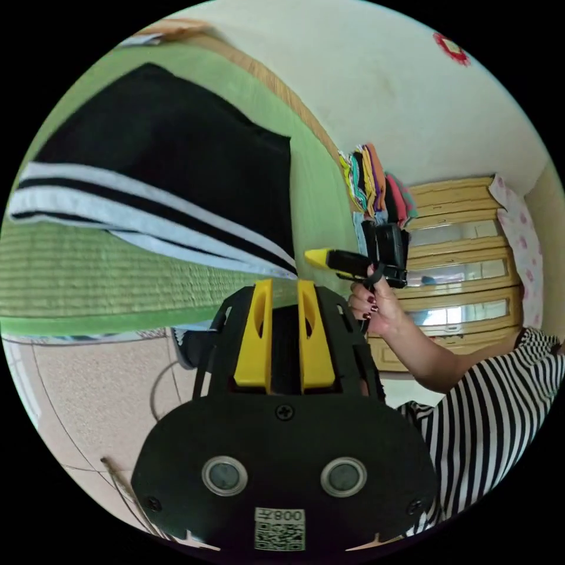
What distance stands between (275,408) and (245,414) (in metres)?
0.01

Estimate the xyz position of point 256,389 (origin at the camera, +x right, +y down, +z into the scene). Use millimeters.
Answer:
(-12, 42, 62)

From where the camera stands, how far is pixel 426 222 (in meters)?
1.22

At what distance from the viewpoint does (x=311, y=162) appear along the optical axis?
20.37 inches

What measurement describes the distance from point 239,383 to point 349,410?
45 millimetres

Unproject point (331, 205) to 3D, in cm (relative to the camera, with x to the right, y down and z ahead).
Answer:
(18.9, -33.5, 60.4)

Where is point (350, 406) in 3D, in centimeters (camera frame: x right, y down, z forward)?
(2.4, 4.2, 4.7)

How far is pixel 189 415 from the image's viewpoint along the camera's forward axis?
1.68 inches

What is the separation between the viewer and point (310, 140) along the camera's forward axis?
537 millimetres

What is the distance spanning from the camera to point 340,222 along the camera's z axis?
0.67m

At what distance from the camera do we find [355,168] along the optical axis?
32.16 inches

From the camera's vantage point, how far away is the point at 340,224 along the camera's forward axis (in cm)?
66.6

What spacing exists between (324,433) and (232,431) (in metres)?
0.03

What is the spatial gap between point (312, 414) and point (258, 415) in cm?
1.8

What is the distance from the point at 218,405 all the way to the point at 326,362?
0.161ft

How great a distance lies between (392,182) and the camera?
0.99 meters

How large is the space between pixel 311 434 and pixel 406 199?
1.58 meters

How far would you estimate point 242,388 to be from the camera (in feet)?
0.20
